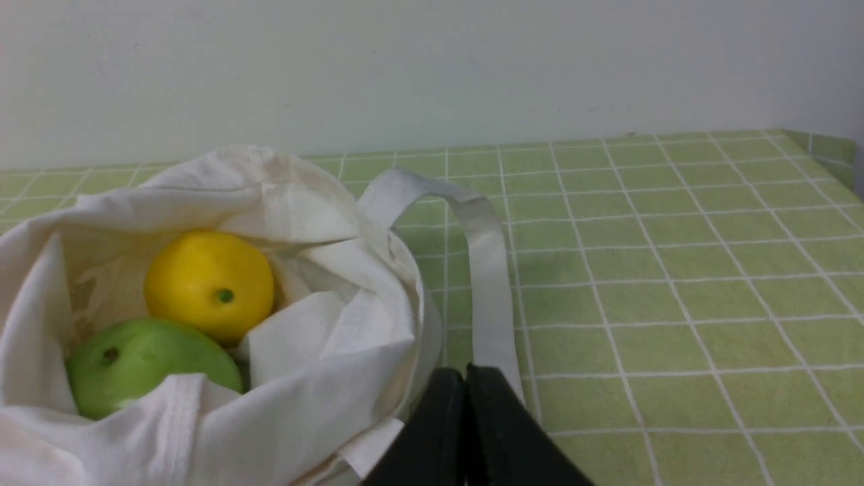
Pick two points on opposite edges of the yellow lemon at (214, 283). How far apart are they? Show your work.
Physical span ~ 6.3 cm
Opposite edges: (153, 259), (275, 308)
Apparent span = sqrt((275 - 153)**2 + (308 - 259)**2) = 131 px
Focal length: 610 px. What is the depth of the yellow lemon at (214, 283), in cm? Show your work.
Depth = focal length * physical span / apparent span = 610 * 6.3 / 131 = 29.3 cm
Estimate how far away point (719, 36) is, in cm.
52.6
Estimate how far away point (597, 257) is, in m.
0.43
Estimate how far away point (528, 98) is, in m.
0.56
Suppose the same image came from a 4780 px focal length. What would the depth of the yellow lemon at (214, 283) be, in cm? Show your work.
Depth = focal length * physical span / apparent span = 4780 * 6.3 / 131 = 229.9 cm
